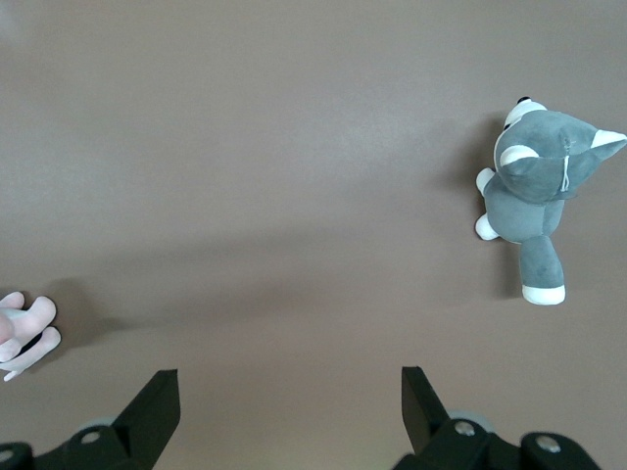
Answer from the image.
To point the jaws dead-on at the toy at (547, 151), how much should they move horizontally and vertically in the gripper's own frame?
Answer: Right 281 millimetres and up 126 millimetres.
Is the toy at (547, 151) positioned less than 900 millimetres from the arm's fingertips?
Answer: Yes.
